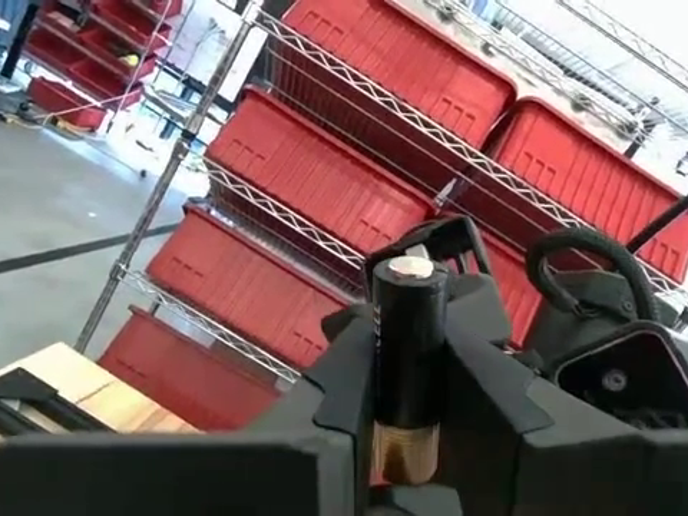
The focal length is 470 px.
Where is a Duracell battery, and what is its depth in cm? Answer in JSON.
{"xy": [410, 278], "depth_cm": 8.9}
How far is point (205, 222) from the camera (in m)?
1.139
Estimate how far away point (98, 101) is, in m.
4.083
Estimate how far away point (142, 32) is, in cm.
403.5
